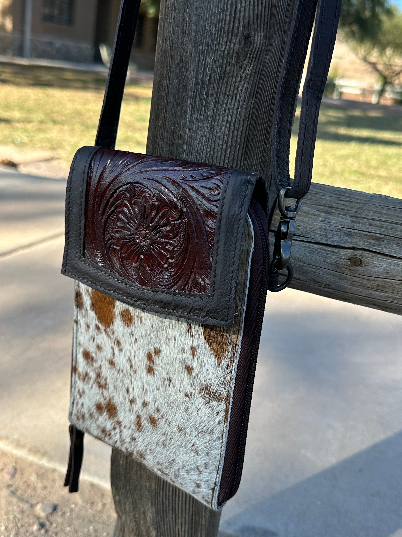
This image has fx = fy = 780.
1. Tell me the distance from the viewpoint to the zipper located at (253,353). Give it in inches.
Approximately 17.7 in.
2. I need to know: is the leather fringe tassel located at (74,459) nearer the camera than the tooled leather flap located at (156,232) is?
No.
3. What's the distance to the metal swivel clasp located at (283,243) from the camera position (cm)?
Approximately 44.6 cm.
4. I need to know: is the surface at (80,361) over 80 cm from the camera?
No.
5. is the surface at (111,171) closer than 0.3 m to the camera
No.
